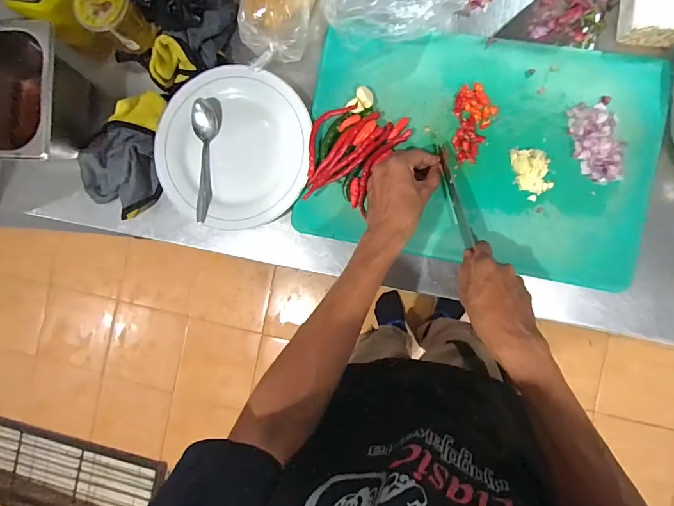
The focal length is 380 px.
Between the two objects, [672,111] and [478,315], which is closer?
[478,315]

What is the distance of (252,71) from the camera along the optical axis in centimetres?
52.6

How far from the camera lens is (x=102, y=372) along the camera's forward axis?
1.519 meters

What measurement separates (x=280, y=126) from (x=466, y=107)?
0.249m

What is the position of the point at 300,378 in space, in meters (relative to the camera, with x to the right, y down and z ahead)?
(-0.032, 0.111, 0.339)

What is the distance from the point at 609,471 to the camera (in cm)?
31.5

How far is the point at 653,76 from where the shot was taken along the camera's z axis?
46.1 cm

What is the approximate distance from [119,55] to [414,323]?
1.093 m

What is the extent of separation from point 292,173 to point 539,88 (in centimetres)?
33.9

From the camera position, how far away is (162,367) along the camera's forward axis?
5.074 ft

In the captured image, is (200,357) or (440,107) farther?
(200,357)

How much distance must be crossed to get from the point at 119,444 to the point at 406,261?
1646mm

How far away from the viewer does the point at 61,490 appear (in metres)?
1.594

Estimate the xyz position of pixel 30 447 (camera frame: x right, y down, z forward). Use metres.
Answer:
(-1.261, 0.800, 1.601)

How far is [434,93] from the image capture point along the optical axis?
49.9 cm

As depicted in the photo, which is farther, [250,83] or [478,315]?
[250,83]

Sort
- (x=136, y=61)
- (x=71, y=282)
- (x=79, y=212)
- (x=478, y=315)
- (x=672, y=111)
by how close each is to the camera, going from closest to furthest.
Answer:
1. (x=478, y=315)
2. (x=672, y=111)
3. (x=136, y=61)
4. (x=79, y=212)
5. (x=71, y=282)

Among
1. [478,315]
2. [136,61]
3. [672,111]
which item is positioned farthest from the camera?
[136,61]

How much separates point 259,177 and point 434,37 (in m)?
0.301

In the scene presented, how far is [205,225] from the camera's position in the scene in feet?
1.761

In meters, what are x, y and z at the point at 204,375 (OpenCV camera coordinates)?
(-0.531, 0.490, 1.540)

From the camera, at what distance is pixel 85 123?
54.7 cm

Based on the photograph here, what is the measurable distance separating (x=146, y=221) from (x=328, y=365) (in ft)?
1.244
